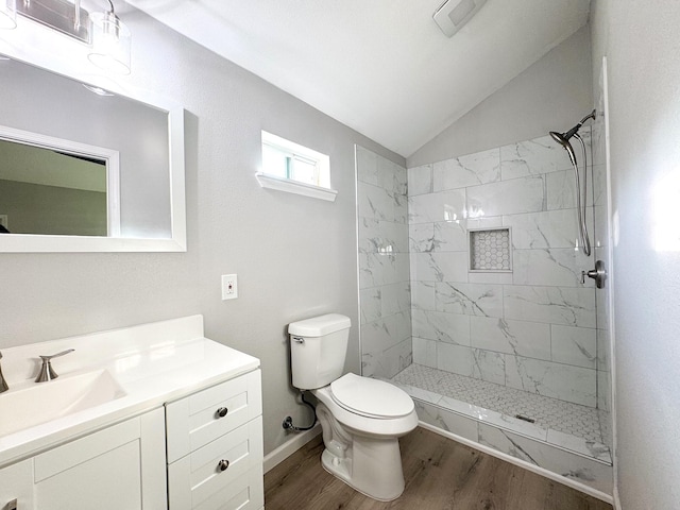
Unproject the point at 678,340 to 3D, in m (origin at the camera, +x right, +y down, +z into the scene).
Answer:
(0.58, 0.15, 0.50)

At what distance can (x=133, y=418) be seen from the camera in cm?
77

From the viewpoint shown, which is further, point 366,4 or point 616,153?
point 366,4

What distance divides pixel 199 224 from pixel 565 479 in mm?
2286

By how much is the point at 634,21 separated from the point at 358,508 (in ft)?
6.73

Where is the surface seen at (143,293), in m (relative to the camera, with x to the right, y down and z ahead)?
(-0.82, 0.16, 1.22)

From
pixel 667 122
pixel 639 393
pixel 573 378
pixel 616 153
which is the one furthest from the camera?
pixel 573 378

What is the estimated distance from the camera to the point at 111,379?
951 millimetres

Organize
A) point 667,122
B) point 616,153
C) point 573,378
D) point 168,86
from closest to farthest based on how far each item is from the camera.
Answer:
point 667,122
point 616,153
point 168,86
point 573,378

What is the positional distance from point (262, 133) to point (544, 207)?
2077mm

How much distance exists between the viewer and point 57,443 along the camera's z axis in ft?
2.15

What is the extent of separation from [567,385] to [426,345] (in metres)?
1.08

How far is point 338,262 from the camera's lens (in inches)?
83.9

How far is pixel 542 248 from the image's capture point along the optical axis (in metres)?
2.21

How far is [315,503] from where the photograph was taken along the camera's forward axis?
1444 mm

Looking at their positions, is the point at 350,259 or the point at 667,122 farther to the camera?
the point at 350,259

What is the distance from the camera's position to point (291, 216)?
181 cm

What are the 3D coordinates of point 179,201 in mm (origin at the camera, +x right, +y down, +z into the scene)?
(-721, -240, 1305)

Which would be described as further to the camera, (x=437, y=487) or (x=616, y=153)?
(x=437, y=487)

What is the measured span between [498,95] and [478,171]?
63 cm

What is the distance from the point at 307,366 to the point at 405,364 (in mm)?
1414

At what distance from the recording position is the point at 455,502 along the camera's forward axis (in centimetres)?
144

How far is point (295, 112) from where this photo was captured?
6.10 feet
